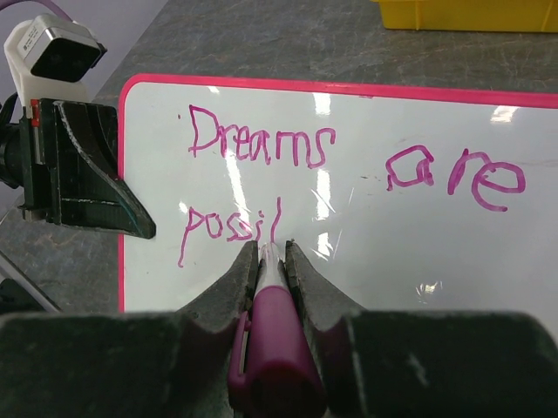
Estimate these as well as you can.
In this image, the depth of point <529, 14> is roughly 33.7 cm.
From the lens, point <466, 192> is about 15.6 cm away.
The depth of point <139, 260> is 27.9 cm.
Point <218, 101> is at a depth of 21.8 cm.
The depth at point <160, 62> is 61.7 cm.
The difference in camera distance, point <118, 34> minus point <18, 161>, is 43.4 cm.
Going straight from point <118, 34> to point <218, 101> covers 64.8 cm.
The estimated distance from point <466, 192> to point <529, 14> is 30.7 cm.
